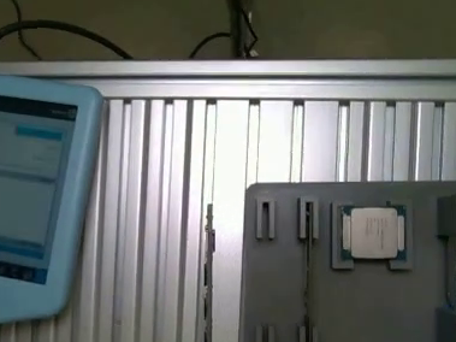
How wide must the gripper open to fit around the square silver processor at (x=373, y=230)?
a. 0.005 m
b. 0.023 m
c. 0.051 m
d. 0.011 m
c.
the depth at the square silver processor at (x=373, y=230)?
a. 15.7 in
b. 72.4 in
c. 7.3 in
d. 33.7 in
a.
